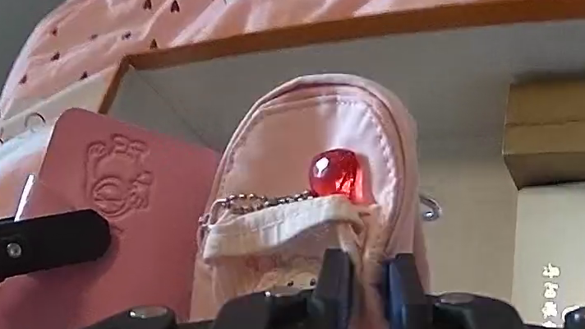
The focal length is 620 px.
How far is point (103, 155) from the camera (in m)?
0.22
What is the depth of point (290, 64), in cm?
34.3
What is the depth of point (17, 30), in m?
1.33
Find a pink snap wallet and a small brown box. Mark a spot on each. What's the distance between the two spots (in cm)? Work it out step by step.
Pink snap wallet: at (146, 182), depth ≈ 22.2 cm
Small brown box: at (562, 126), depth ≈ 29.2 cm
Difference in the image plane ≈ 17.9 cm
Depth difference = 29.2 - 22.2 = 7.0 cm
Distance = sqrt(difference in the image plane^2 + depth difference^2) = sqrt(17.9^2 + 7.0^2) = 19.2 cm
